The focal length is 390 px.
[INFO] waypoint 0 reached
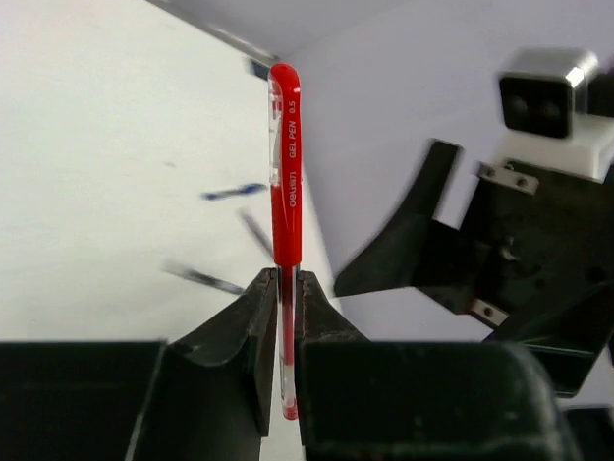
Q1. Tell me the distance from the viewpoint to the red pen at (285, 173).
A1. 0.12 m

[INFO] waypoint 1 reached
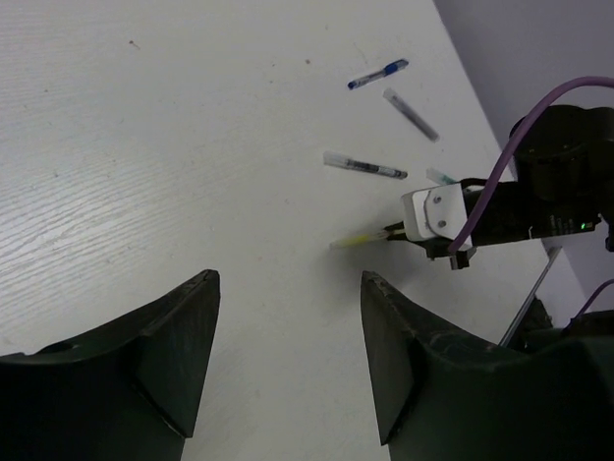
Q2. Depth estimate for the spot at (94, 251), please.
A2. 0.28 m

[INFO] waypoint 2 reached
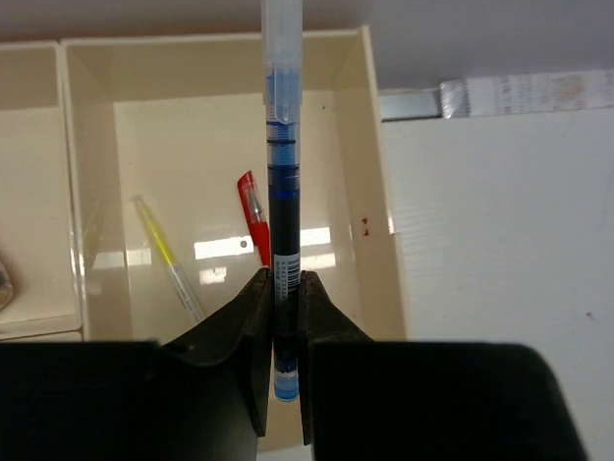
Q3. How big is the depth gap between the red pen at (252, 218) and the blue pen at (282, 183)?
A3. 0.16 m

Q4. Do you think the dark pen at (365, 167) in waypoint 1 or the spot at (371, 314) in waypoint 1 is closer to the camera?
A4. the spot at (371, 314) in waypoint 1

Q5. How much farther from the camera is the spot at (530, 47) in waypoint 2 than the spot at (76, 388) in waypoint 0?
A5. 0.25 m

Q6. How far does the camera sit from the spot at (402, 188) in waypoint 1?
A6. 0.52 m

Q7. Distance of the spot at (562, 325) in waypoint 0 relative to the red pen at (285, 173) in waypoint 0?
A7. 0.15 m

